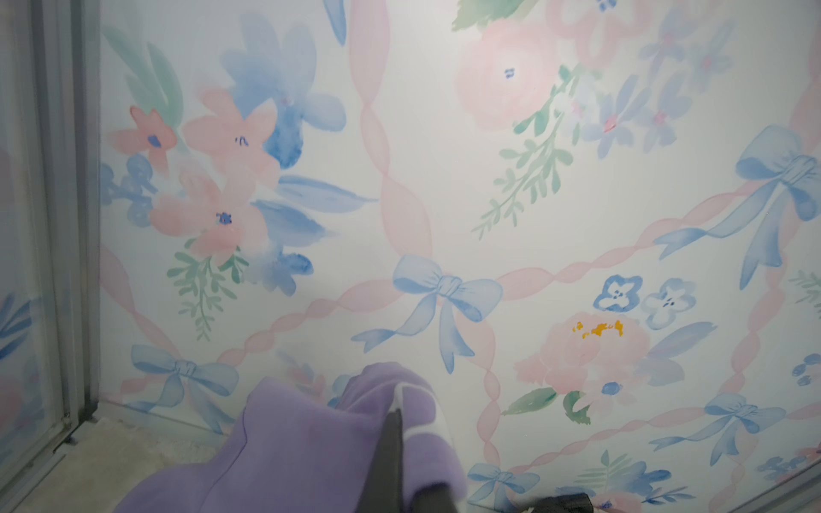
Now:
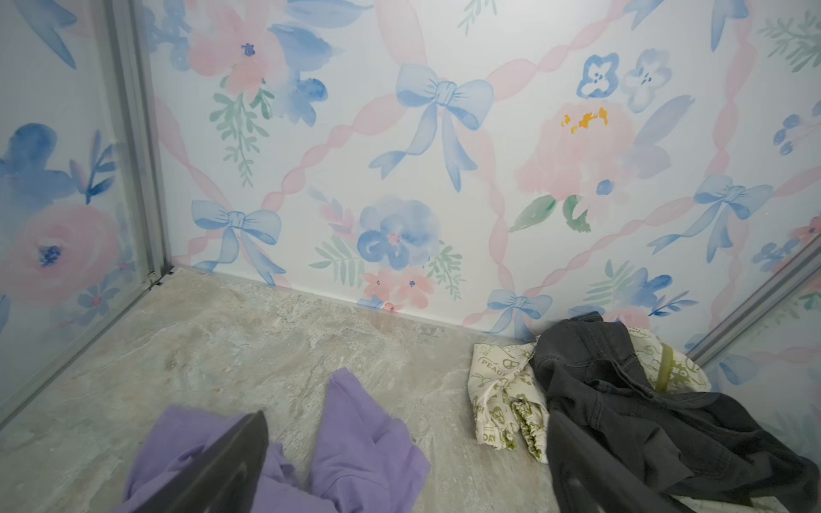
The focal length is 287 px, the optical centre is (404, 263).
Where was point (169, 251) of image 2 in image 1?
[96, 388]
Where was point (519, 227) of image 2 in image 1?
[513, 412]
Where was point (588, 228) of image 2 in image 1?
[588, 421]
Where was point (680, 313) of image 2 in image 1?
[676, 504]
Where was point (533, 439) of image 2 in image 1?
out of view
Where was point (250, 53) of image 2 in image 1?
[226, 221]
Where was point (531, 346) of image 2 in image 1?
out of view
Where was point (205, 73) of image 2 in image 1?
[168, 233]
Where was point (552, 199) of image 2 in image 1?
[553, 391]
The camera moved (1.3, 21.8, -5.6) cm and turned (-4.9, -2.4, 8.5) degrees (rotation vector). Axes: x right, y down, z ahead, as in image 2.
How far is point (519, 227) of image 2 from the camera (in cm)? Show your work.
Match in image 1: (513, 412)
Lens distortion: small, but non-square pixels can throw off triangulation
Depth ≈ 53.2 cm
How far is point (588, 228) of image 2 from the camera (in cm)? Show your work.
Match in image 1: (588, 421)
Lens distortion: small, but non-square pixels can throw off triangulation
Depth ≈ 54.1 cm
